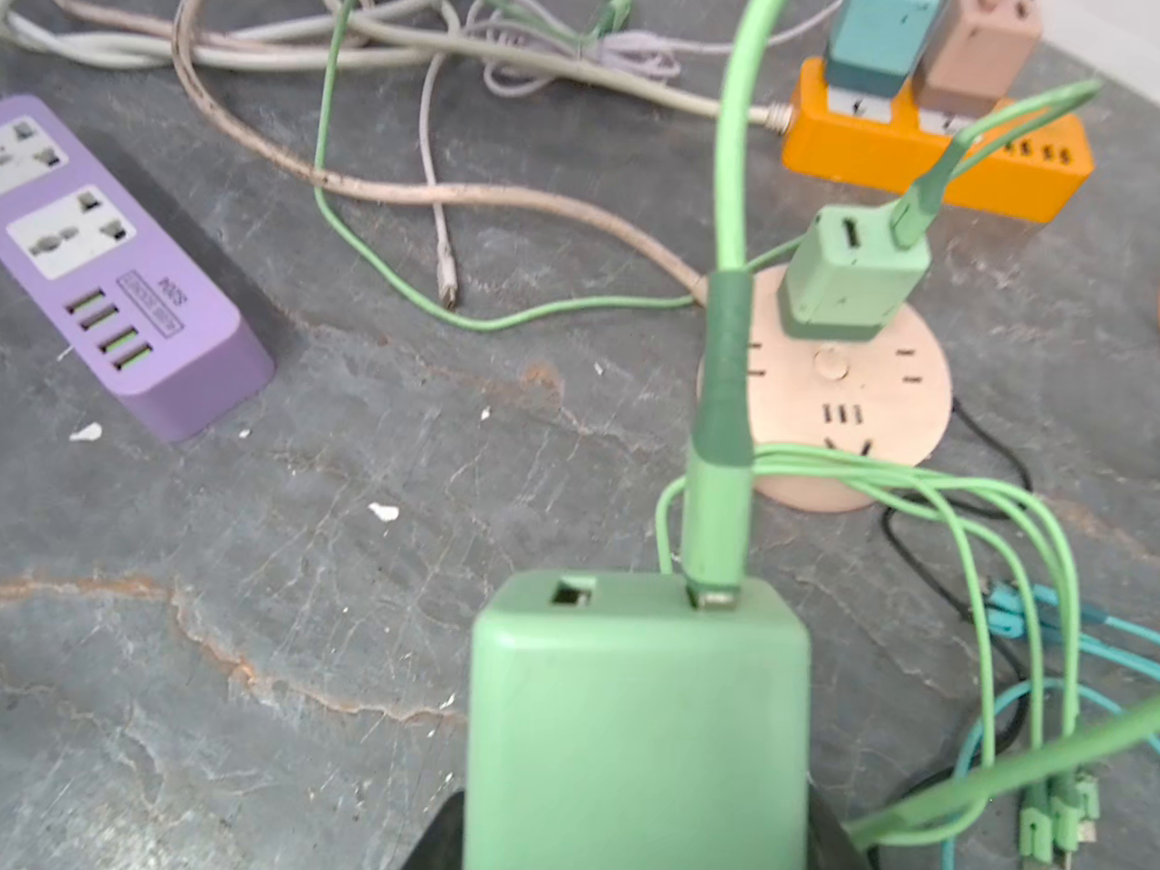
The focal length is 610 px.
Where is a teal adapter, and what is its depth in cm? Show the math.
Pixel: (886, 16)
Opposite edges: (838, 15), (924, 47)
Span in pixels = sqrt((924 - 838)^2 + (47 - 15)^2) = 92 px
Real span: about 4.4 cm
Distance from the camera = focal length * real span / span in pixels = 610 * 4.4 / 92 = 29.2 cm
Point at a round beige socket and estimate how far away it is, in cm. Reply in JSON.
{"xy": [856, 396], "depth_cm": 24.4}
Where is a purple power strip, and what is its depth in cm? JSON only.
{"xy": [120, 290], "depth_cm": 22.6}
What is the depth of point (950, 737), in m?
0.221
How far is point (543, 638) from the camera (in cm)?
6.9
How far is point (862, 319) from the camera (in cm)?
24.0
